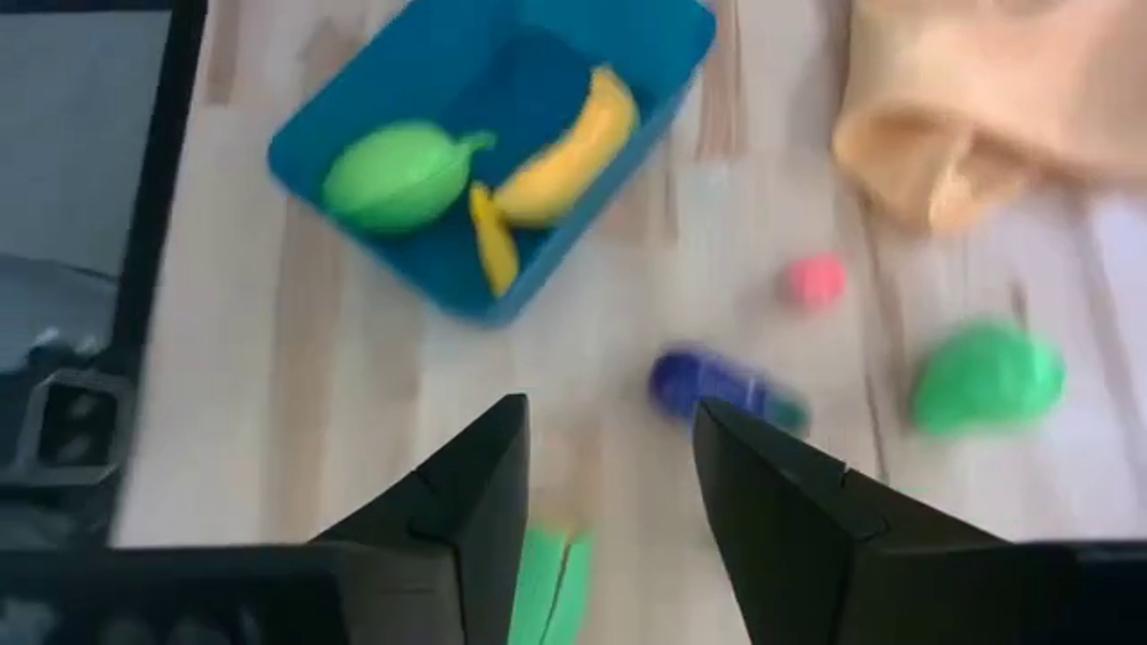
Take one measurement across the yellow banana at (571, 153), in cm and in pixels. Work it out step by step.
Real span ≈ 9.1 cm
Endpoints: (515, 224), (625, 86)
Apparent span = √((625 − 515)² + (224 − 86)²) = 176 px
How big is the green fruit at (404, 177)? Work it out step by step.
Real span ≈ 6.4 cm
Endpoints: (328, 177), (468, 177)
Apparent span = 468 − 328 = 140 px
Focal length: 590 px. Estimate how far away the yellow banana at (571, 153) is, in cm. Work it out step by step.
Depth = focal length × real span / apparent span = 590 × 9.1 / 176 = 30.5 cm
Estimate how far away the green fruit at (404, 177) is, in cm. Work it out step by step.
Depth = focal length × real span / apparent span = 590 × 6.4 / 140 = 27.0 cm
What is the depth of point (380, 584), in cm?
3.9
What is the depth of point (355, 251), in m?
0.306
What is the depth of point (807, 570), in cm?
6.8
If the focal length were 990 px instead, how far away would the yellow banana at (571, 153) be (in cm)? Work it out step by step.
Depth = focal length × real span / apparent span = 990 × 9.1 / 176 = 51.2 cm
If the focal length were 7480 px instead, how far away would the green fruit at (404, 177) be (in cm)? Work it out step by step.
Depth = focal length × real span / apparent span = 7480 × 6.4 / 140 = 341.9 cm
